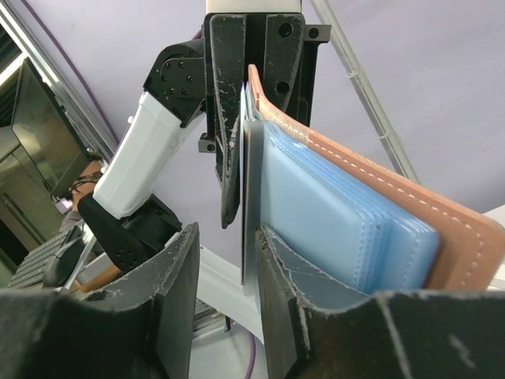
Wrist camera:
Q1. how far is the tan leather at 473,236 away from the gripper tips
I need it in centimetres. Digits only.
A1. 9.1

